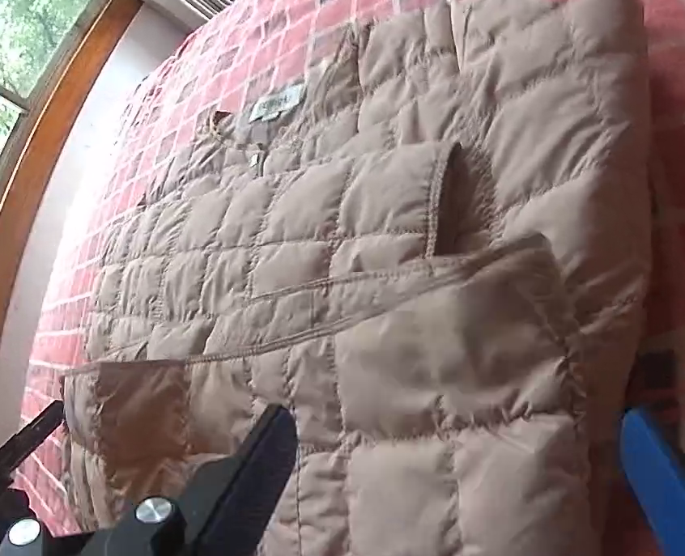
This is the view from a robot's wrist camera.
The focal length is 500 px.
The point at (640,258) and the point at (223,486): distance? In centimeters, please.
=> 15.5 centimeters.
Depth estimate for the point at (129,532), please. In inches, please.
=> 2.9 inches.
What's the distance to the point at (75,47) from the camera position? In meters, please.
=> 1.667 meters.
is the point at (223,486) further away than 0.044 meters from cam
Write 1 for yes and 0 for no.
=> 1
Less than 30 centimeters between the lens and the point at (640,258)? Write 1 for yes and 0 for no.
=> 1
